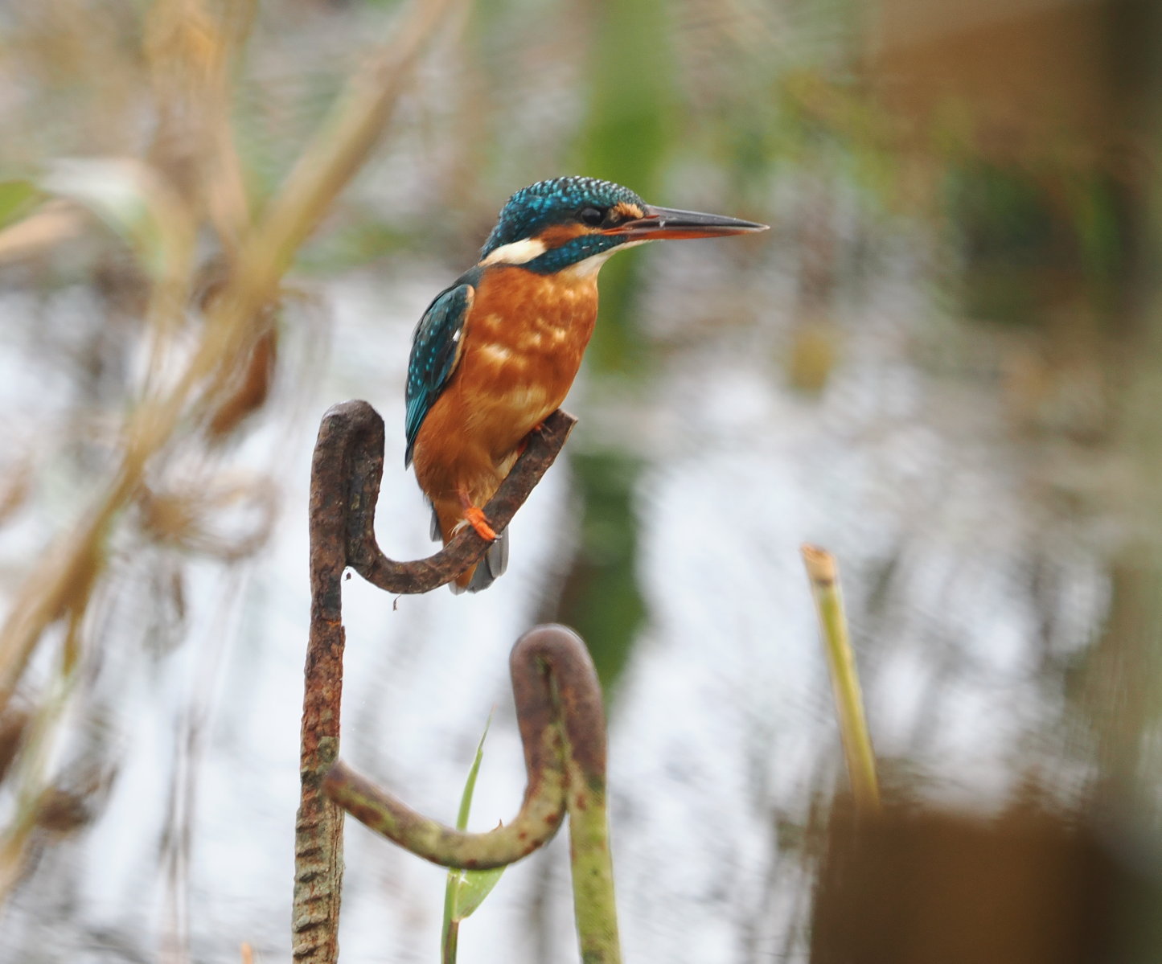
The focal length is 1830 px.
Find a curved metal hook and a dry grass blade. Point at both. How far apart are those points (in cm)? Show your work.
Curved metal hook: at (542, 733), depth ≈ 52.2 cm
Dry grass blade: at (843, 676), depth ≈ 52.6 cm
Gap across the image ≈ 8.8 cm
Depth gap = 52.6 - 52.2 = 0.4 cm
Total distance = √(gap across the image² + depth gap²) = √(8.8² + 0.4²) = 8.8 cm
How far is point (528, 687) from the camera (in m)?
0.526
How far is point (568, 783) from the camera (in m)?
0.516
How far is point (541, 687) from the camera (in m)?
0.527
